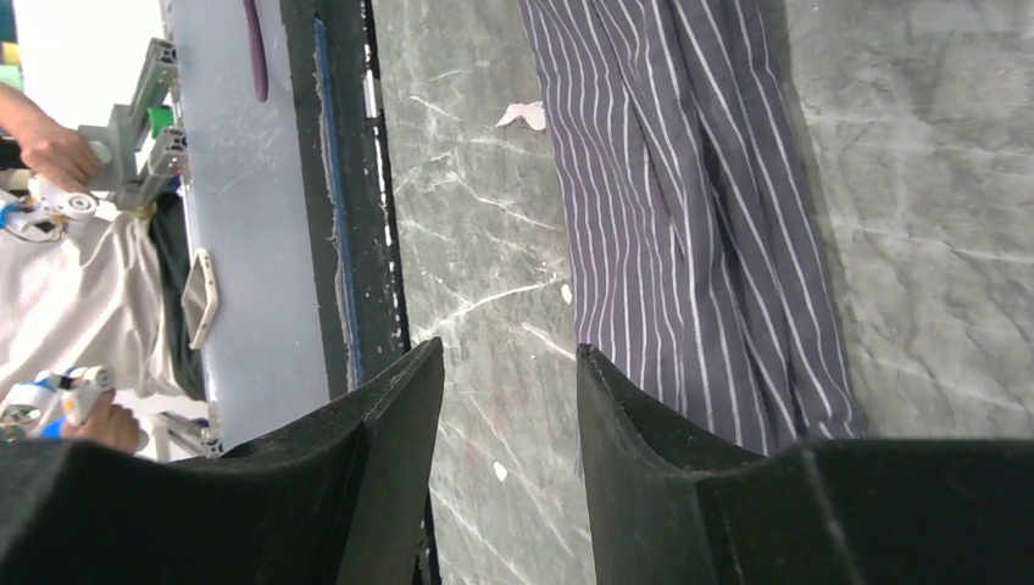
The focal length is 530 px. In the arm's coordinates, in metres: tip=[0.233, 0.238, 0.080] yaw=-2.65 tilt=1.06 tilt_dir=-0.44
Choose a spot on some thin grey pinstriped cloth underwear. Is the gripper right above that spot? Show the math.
Thin grey pinstriped cloth underwear: pixel (705, 310)
Spot straight below the gripper: (653, 327)
Offset right in the picture ≈ 0.024 m
Offset up in the picture ≈ 0.010 m
Picture right, in the arm's axes = (cos(yaw), sin(yaw)) = (cos(-2.65), sin(-2.65)) = (-0.882, -0.472)
Picture up, in the arm's axes = (-sin(yaw), cos(yaw)) = (0.472, -0.882)
Move = offset right × picture right + offset up × picture up = 0.024 × (-0.882, -0.472) + 0.010 × (0.472, -0.882) = (-0.016, -0.020) m
New position = tip + move = (0.233, 0.238) + (-0.016, -0.020) = (0.217, 0.218) m
Distance to move = √((-0.016)² + (-0.020)²) = 0.026 m
Lined up (within 0.02 m)? 0.026 ≥ 0.02, so no
